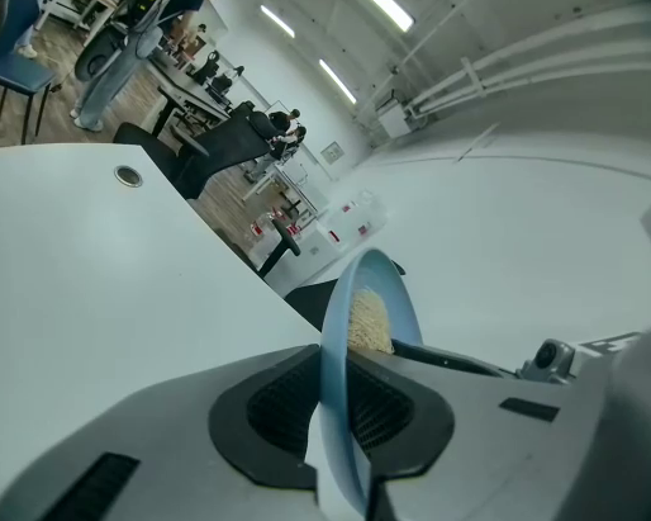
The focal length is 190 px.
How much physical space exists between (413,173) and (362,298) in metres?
2.106

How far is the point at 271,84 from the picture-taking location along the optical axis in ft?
12.906

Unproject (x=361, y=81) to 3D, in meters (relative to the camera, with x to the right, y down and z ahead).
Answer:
(0.831, -4.055, 3.344)

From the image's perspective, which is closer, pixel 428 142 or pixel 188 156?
pixel 188 156

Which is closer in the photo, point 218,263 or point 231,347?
point 231,347

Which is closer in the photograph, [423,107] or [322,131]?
[423,107]

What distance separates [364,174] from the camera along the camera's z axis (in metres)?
3.378

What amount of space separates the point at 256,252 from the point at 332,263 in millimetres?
883

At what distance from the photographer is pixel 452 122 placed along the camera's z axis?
213.5 centimetres

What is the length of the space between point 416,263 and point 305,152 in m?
5.171

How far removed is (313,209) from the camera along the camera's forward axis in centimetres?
289.7

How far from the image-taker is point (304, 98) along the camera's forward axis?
13.873 ft

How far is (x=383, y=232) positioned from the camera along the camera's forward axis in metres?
1.328

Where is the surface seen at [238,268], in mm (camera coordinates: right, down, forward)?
(-207, 19, 434)

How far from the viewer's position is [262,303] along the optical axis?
0.433 m

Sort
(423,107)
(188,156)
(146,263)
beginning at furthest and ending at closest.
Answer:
(423,107) → (188,156) → (146,263)

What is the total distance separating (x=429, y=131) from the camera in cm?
259.7

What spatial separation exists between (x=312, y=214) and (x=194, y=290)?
287.9 cm

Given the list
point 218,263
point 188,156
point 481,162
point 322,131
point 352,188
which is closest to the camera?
point 218,263

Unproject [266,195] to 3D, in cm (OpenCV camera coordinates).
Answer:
(-128.1, -140.7, 394.4)

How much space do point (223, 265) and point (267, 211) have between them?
3296 mm

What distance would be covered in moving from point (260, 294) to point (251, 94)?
6097 millimetres

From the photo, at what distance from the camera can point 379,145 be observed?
4793mm
